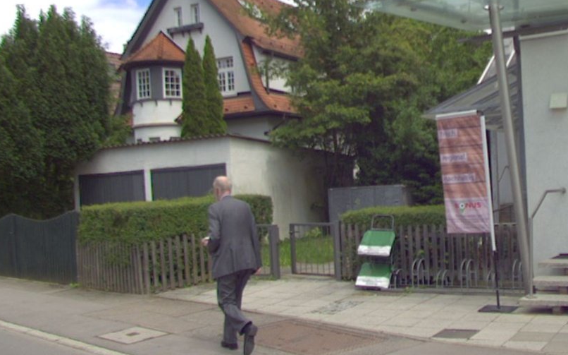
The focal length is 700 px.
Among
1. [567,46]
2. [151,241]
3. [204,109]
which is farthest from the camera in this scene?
[204,109]

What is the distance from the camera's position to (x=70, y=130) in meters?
18.3

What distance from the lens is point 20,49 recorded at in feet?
58.8

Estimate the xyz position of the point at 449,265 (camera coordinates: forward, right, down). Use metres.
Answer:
(9.92, 2.40, 1.24)

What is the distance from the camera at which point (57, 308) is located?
421 inches

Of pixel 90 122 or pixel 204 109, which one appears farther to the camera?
pixel 204 109

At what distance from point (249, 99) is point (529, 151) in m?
18.9

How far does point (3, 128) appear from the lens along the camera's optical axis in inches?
681

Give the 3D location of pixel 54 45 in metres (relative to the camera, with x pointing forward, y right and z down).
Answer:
(18.37, -5.50, -3.12)

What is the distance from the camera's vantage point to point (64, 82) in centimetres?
1822

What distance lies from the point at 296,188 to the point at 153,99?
11.5 meters

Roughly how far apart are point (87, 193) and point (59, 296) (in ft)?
26.0

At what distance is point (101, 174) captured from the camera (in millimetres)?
19306

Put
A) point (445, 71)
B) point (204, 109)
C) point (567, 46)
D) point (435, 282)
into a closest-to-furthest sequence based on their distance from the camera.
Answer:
point (567, 46) < point (435, 282) < point (445, 71) < point (204, 109)

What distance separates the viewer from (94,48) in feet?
62.5

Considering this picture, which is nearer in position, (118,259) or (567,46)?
(567,46)

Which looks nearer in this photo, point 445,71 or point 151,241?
point 151,241

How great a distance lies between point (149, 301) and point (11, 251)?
657 centimetres

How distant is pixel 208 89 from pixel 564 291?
61.4 feet

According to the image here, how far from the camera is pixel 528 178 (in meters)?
8.85

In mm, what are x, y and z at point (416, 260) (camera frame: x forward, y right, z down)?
(10141, 1958, 1189)

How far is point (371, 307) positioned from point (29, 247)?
8645mm

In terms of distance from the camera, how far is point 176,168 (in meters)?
17.9
